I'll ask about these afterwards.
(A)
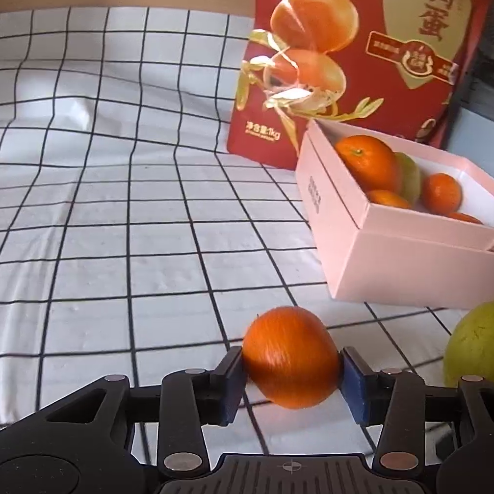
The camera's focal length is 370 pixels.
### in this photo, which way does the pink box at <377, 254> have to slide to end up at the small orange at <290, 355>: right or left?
left

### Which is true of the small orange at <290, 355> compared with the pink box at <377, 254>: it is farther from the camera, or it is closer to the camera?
closer

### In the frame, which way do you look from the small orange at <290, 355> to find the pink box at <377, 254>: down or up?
up

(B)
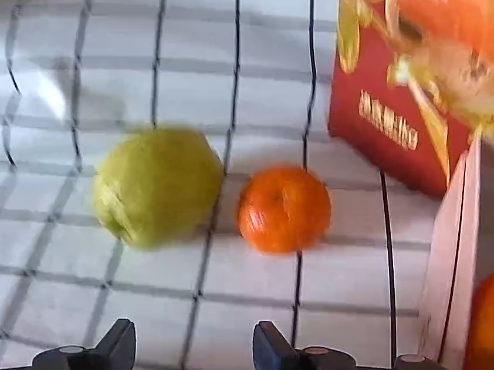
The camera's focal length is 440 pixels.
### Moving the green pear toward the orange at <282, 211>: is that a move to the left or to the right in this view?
right

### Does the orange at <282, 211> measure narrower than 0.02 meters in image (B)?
No

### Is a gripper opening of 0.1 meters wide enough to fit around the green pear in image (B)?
Yes

